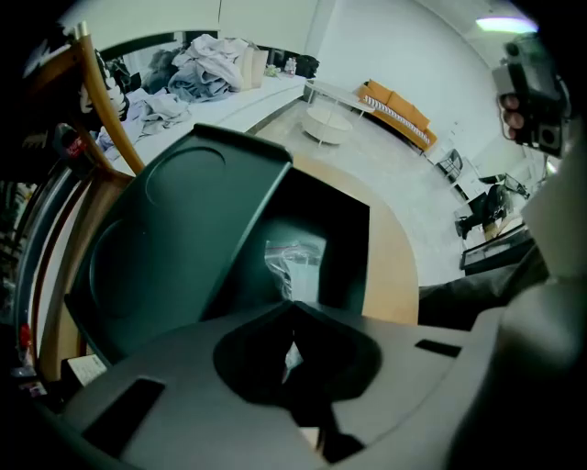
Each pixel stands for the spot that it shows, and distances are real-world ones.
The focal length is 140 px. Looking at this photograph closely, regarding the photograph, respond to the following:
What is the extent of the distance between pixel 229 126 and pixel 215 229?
882 millimetres

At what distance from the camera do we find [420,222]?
3.413 feet

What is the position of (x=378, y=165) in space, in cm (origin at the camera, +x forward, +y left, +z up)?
(122.5, -88.7, 72.4)

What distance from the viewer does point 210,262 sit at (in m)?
0.091

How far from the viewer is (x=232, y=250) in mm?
97

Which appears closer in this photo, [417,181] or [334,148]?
[334,148]

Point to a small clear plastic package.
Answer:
(296, 265)

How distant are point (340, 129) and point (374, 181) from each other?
0.528 metres

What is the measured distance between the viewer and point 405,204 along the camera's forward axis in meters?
1.083

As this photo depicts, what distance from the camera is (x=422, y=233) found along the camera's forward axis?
98.7cm

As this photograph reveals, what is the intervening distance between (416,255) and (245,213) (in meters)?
1.270

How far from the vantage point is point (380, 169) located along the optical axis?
120.5cm

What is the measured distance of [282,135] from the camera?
106.0cm

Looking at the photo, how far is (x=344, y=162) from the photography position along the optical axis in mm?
1086

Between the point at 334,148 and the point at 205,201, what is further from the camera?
the point at 334,148

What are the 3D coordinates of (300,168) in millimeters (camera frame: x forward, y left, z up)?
(249, -14, 127)

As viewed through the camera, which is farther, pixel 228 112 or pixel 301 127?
pixel 301 127

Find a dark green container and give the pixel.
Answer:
(321,229)

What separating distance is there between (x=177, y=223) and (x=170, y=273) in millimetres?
40
